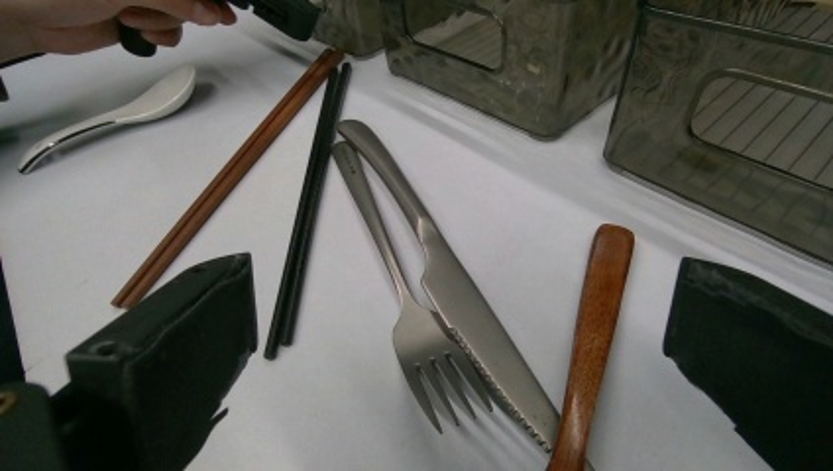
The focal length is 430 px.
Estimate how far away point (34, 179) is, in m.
0.289
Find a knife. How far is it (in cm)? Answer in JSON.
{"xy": [472, 326], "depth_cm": 16.5}
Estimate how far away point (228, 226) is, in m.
0.230
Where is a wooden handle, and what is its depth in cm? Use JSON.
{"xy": [608, 263], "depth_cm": 17.3}
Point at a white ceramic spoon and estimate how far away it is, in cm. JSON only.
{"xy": [166, 95], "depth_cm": 31.2}
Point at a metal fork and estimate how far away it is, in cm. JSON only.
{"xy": [433, 358], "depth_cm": 16.0}
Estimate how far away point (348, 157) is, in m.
0.249
